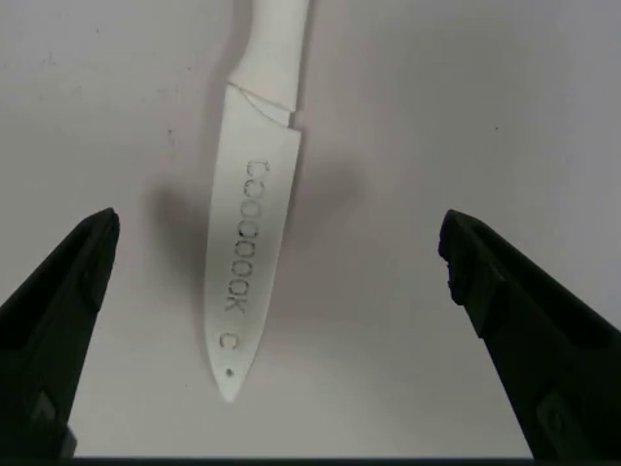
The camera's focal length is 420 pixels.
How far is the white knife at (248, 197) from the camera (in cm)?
14.4
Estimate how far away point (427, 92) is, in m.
0.144
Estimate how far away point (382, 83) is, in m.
0.144
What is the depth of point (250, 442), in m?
0.174
